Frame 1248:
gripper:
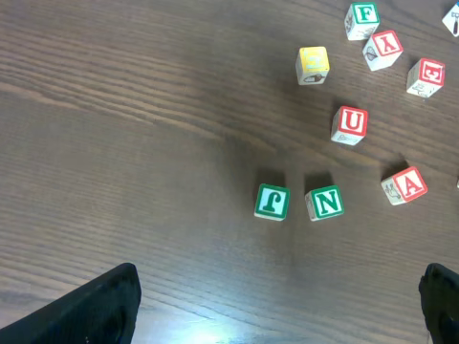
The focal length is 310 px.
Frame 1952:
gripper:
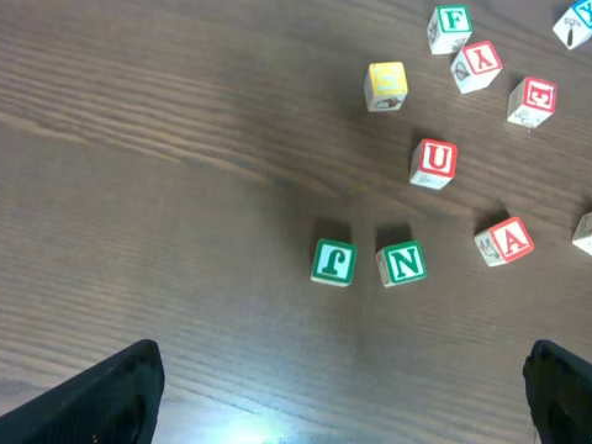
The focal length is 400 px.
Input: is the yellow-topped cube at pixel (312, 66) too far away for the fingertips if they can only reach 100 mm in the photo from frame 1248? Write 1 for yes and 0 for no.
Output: 1
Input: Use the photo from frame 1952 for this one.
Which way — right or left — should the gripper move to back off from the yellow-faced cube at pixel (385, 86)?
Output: left
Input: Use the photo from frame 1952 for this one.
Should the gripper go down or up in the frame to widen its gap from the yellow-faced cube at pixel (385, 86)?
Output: down
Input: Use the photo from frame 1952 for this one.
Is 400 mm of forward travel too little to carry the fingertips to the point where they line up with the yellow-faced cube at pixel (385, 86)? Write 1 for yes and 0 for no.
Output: 0
